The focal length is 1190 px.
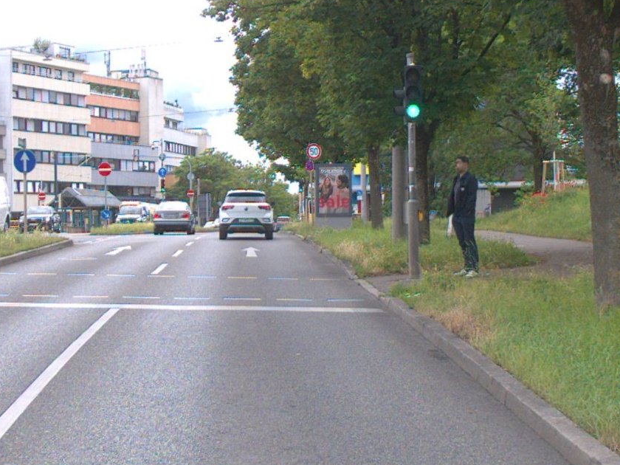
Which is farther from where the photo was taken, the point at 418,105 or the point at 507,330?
the point at 418,105

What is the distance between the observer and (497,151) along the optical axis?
48.4 m

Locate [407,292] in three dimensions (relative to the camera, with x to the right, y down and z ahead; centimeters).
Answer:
(126, 74, 1573)

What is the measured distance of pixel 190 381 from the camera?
9.27m

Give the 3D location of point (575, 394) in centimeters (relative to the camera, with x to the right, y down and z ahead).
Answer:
(167, 97, 774)

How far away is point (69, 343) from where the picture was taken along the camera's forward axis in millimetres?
11214

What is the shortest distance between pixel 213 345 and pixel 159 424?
359cm

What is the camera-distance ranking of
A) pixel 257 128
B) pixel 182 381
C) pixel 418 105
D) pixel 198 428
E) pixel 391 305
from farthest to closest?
pixel 257 128
pixel 418 105
pixel 391 305
pixel 182 381
pixel 198 428

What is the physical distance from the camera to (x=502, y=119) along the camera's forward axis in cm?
5397

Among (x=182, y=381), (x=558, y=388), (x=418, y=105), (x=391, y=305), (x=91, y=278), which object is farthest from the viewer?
(x=418, y=105)

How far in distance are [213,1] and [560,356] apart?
16.0 m

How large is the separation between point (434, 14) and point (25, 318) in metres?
11.4

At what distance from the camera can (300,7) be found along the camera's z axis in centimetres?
2163

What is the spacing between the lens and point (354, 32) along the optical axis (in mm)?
23220

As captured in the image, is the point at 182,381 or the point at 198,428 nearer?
the point at 198,428

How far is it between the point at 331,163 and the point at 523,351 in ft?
158

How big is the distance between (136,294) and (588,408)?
1045cm

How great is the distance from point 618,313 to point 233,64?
26861 mm

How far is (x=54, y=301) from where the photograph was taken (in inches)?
611

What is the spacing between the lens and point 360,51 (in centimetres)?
2488

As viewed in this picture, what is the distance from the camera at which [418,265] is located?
62.9 ft

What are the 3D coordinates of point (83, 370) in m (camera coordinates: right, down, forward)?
(-1.86, 1.08, 9.73)

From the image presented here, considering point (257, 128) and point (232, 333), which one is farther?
point (257, 128)
